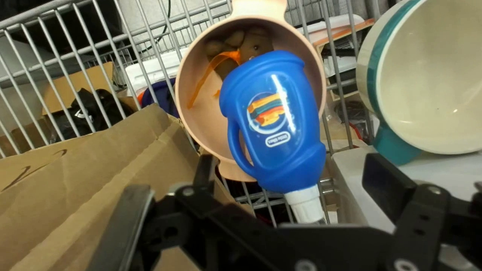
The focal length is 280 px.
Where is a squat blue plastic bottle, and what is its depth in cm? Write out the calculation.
Position in the image: (268, 106)
Edges: (256, 57), (293, 212)
Apparent span = √((293 − 256)² + (212 − 57)²) = 159 px
Real span ≈ 11.7 cm
Distance from the camera = focal length × real span ÷ apparent span = 280 × 11.7 ÷ 159 = 20.6 cm
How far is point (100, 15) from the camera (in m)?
0.262
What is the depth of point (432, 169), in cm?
21.7
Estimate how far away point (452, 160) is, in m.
0.219
